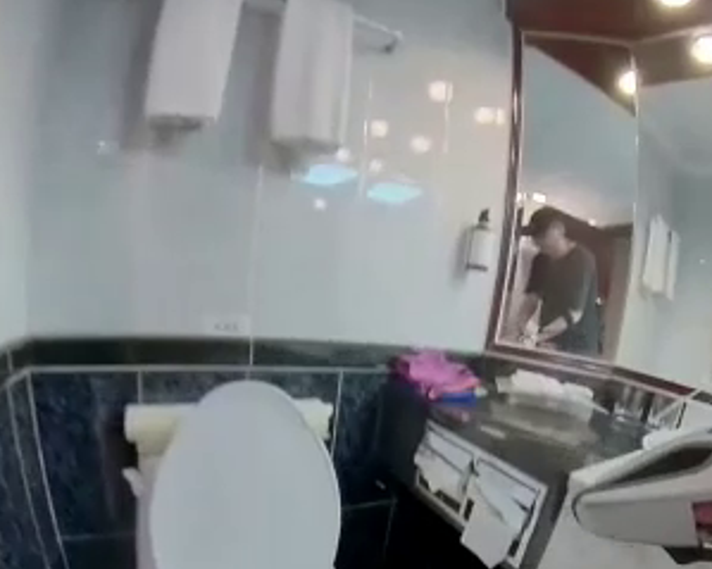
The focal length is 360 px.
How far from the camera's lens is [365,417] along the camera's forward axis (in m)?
0.89

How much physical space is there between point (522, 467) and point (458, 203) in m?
0.71

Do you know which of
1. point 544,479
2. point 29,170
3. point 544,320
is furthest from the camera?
point 544,320

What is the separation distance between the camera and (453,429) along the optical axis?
2.198 ft

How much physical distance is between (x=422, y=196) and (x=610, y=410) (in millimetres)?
778

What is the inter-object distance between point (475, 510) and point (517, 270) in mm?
736

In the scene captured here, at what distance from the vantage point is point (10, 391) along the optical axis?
444 mm

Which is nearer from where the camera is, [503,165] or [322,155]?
[322,155]

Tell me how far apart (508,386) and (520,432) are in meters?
0.25

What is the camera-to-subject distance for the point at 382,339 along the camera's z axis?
0.91 m

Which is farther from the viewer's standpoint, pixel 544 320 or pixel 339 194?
pixel 544 320

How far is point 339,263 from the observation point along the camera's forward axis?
0.85 metres

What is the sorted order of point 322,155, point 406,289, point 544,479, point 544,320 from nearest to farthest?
point 544,479, point 322,155, point 406,289, point 544,320

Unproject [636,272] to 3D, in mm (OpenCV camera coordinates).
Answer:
(824, -86, 971)

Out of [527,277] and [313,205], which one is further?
[527,277]

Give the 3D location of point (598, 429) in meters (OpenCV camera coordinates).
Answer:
(0.568, 0.293, 0.706)

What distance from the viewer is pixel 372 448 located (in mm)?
898

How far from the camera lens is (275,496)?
54.5 cm

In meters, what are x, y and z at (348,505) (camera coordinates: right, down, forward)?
(-0.011, 0.605, 0.864)

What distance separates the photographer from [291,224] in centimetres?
79.7

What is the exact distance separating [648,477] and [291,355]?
0.70 metres

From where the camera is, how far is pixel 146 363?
648 mm

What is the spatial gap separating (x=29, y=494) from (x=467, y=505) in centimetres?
86.3
